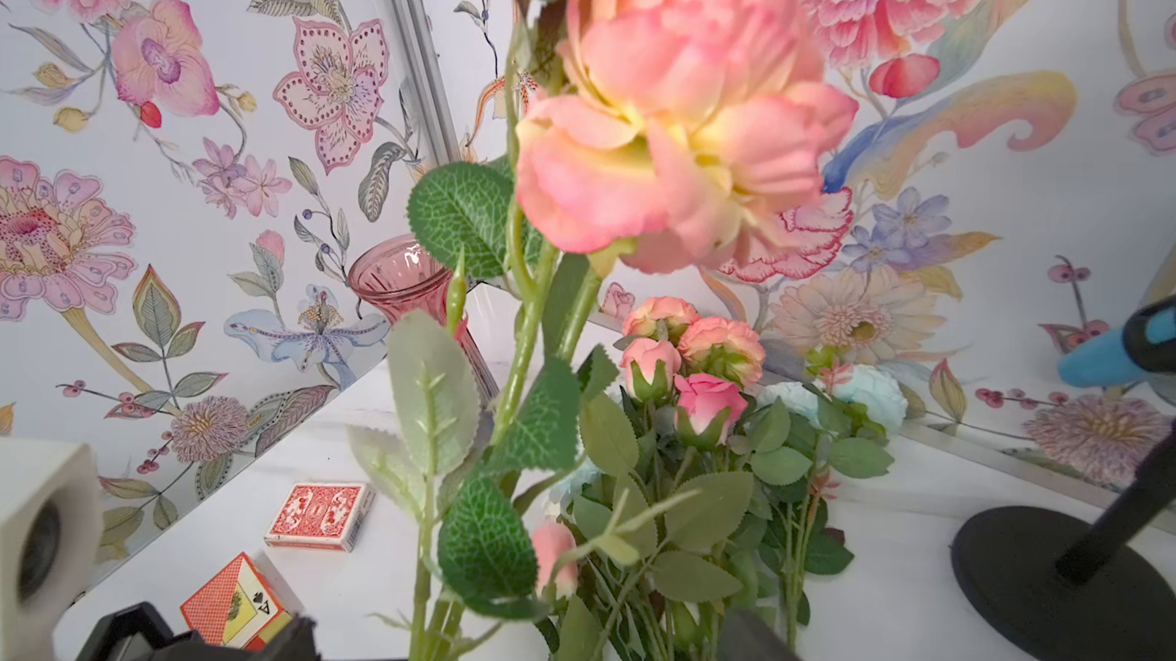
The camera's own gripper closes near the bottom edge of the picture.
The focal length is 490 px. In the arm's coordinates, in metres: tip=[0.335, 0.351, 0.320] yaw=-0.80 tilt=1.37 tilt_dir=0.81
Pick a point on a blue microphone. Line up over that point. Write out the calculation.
Blue microphone: at (1084, 359)
Going straight down, the gripper lands: below the image
Error right in the image: about 0.350 m
Error up in the image: about 0.220 m
Image right, in the arm's axes = (cos(yaw), sin(yaw)) = (cos(-0.80), sin(-0.80)) = (0.697, -0.717)
Image up, in the arm's axes = (-sin(yaw), cos(yaw)) = (0.717, 0.697)
Move = error right * image right + error up * image up = 0.350 * (0.697, -0.717) + 0.220 * (0.717, 0.697) = (0.402, -0.098) m
Goal = tip + move = (0.335, 0.351) + (0.402, -0.098) = (0.737, 0.253) m
Distance to move = sqrt(0.402^2 + (-0.098)^2) = 0.414 m
Already lined up (within 0.02 m)? 0.414 >= 0.02, so no
